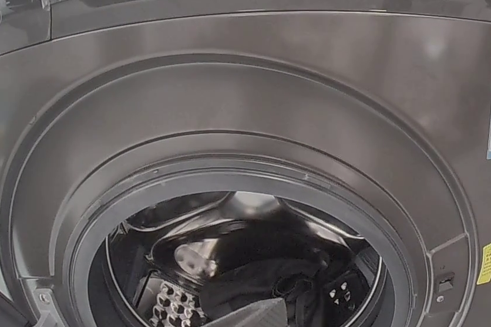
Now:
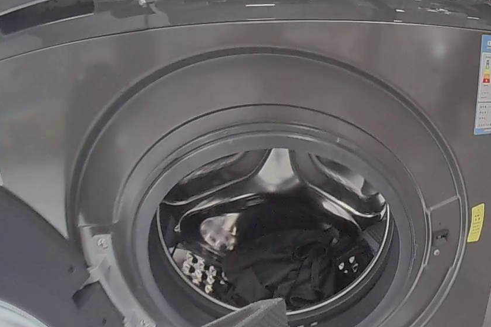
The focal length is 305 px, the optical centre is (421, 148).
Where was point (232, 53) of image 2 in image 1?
[157, 64]
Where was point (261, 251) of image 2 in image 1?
[241, 284]
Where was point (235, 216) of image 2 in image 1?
[214, 241]
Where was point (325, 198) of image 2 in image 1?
[311, 221]
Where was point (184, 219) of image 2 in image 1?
[156, 247]
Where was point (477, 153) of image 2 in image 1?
[490, 180]
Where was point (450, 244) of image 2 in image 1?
[456, 287]
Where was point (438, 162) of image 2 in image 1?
[441, 195]
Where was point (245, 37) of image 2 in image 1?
[172, 41]
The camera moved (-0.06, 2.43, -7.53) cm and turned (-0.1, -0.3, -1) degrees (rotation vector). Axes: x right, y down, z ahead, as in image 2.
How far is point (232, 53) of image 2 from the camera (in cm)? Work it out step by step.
Same point in image 1: (157, 64)
Lens distortion: too large to triangulate
Estimated depth: about 21.7 cm
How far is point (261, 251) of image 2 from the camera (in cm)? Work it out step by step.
Same point in image 1: (241, 284)
Lens distortion: too large to triangulate
Estimated depth: about 51.4 cm
